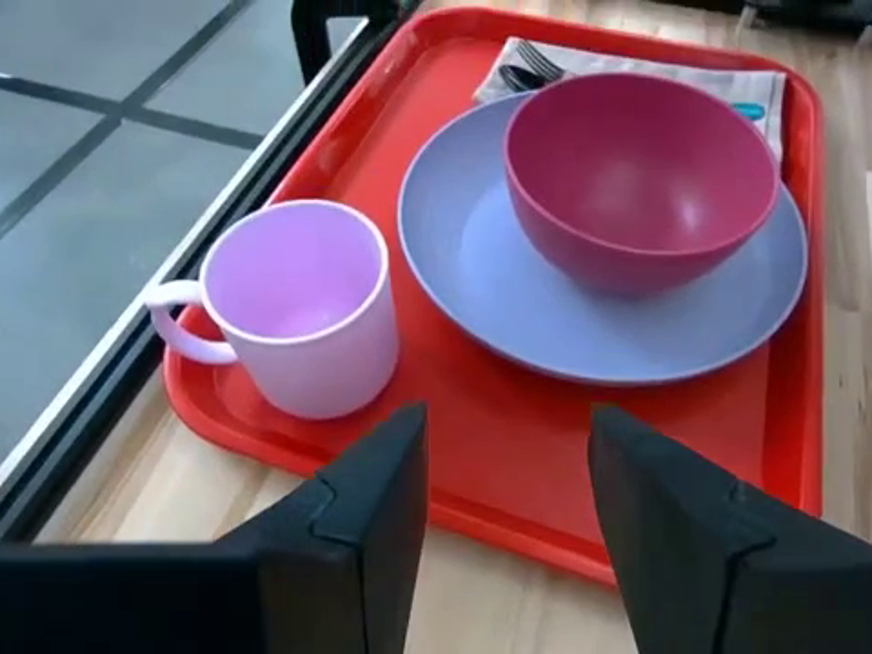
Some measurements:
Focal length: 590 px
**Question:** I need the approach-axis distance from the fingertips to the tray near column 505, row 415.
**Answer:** 19.5 cm

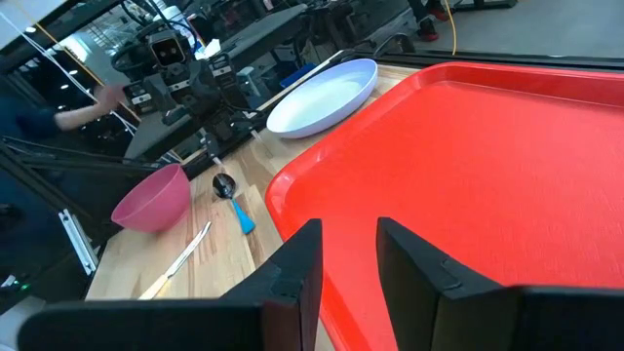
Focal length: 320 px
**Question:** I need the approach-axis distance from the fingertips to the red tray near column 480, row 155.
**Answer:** 22.7 cm

